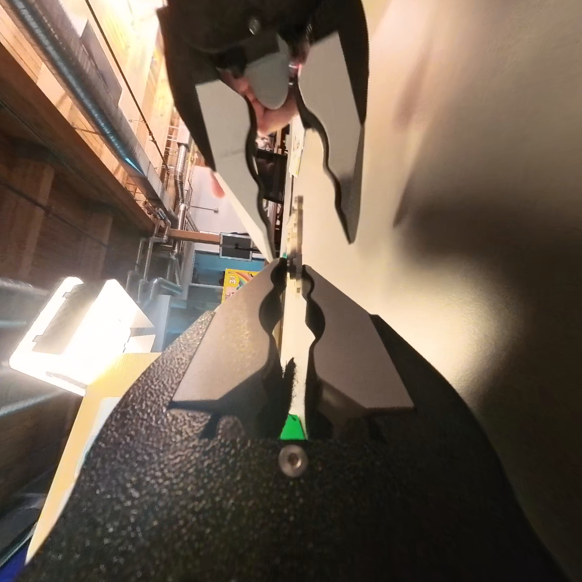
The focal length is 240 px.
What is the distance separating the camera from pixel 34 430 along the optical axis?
2.933 meters

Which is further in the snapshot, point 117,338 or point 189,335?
point 117,338

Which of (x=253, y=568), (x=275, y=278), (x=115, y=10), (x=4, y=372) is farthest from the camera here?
(x=115, y=10)

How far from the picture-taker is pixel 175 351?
79 millimetres

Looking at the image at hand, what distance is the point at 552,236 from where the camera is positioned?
0.222 ft

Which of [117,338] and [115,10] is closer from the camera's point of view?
[117,338]

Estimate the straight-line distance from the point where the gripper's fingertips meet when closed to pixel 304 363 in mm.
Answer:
201

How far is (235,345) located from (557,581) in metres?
0.080

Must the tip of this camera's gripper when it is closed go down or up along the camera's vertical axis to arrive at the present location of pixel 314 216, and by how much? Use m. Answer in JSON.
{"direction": "up", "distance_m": 0.092}

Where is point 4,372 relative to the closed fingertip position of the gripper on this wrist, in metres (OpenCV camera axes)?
(-2.422, 0.704, 1.913)

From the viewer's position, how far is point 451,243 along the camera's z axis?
10.2 cm

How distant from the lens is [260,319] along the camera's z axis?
0.302ft

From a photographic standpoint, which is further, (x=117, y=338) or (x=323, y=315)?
(x=117, y=338)

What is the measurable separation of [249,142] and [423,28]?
0.380ft

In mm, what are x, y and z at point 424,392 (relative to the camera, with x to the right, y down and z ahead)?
(37, 28, 67)

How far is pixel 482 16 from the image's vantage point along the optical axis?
98 mm

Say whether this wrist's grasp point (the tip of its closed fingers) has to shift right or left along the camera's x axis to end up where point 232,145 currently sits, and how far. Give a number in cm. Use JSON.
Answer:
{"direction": "left", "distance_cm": 3.3}

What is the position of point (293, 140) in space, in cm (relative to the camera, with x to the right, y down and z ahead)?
(0.6, -39.8, 64.6)

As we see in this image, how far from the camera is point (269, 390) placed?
0.071 meters

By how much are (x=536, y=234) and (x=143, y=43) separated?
6.593 m

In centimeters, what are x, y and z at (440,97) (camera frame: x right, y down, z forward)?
(7.2, -9.3, 11.8)

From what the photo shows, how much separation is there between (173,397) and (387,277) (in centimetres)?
12.7

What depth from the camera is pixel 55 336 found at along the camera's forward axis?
460 mm

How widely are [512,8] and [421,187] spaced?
6.1 centimetres

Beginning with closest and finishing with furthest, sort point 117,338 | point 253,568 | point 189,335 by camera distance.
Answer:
point 253,568, point 189,335, point 117,338

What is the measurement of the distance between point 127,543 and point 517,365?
0.102 metres

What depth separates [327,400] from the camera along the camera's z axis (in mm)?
70
